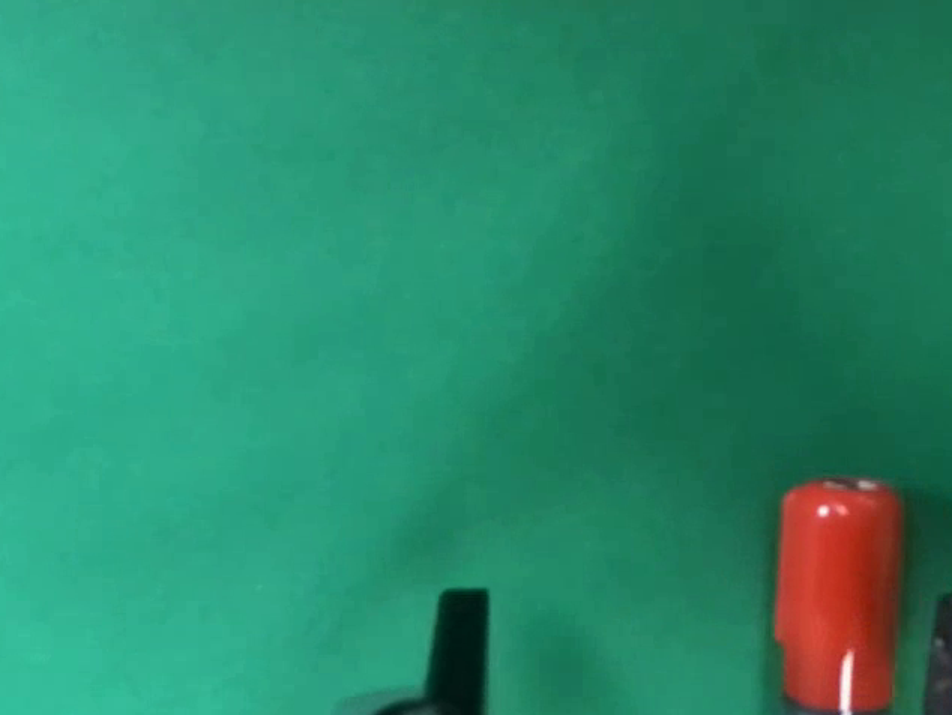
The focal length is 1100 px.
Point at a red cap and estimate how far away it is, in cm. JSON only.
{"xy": [841, 541], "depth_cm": 17.5}
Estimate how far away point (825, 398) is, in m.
0.18
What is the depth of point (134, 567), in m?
0.20
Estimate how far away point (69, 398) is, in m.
0.19
